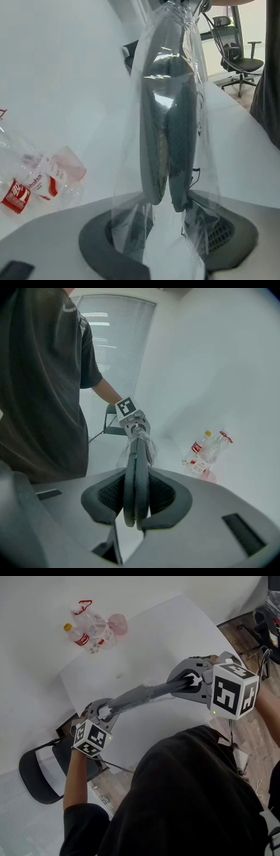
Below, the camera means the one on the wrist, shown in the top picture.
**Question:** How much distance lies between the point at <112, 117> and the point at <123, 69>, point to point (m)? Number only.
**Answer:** 0.838

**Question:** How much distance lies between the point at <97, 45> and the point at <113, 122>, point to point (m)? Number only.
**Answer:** 0.644

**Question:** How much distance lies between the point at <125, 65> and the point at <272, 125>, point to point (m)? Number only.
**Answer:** 1.486

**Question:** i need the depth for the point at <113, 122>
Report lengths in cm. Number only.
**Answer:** 60.4

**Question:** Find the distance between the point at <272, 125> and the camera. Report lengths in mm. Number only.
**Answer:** 162

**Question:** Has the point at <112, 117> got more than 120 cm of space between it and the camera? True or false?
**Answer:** False

